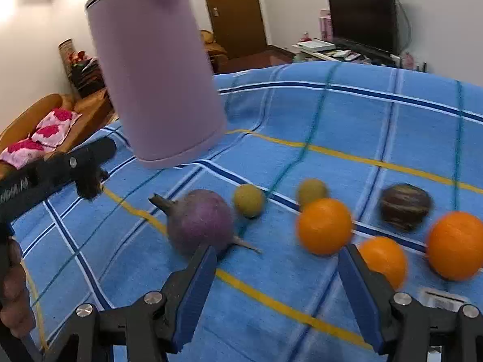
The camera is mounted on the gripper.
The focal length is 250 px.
Report the point-to-point distance between the blue plaid cloth at pixel (395, 132) and the large orange at pixel (458, 244). Give it in cm.

Roughly 14.2 centimeters

is the small yellow-green fruit at pixel (249, 200) thinner than 6 centimeters across

Yes

Give me the depth of the large orange. Give it in cm.

Roughly 11.7 centimeters

Estimate depth: the purple round root. Give it in cm.

Roughly 15.1 centimeters

Quick check: how far is the purple round root at pixel (200, 221) from the dark striped round fruit at pixel (406, 207)? Give it in cm.

Roughly 13.6 centimeters

